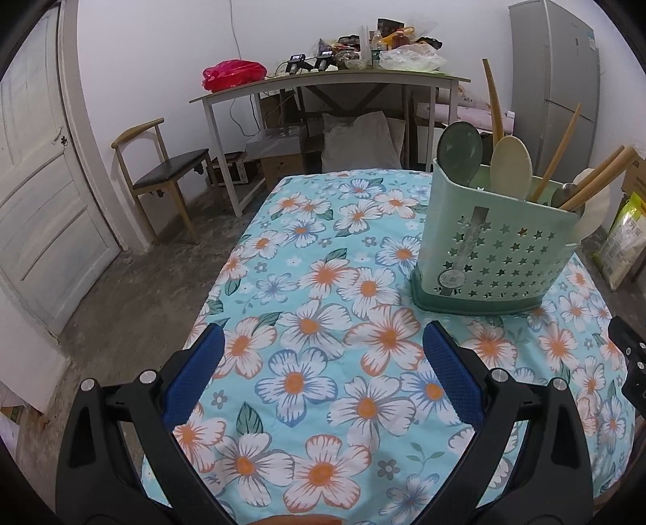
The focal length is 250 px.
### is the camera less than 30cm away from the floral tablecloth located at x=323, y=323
Yep

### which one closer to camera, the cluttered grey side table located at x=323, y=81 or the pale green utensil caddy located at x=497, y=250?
The pale green utensil caddy

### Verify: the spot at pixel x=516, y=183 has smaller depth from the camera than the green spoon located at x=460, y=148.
Yep

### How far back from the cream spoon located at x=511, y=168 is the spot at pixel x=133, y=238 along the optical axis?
Around 105.3cm

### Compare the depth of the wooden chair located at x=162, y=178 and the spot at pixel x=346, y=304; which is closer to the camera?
The spot at pixel x=346, y=304

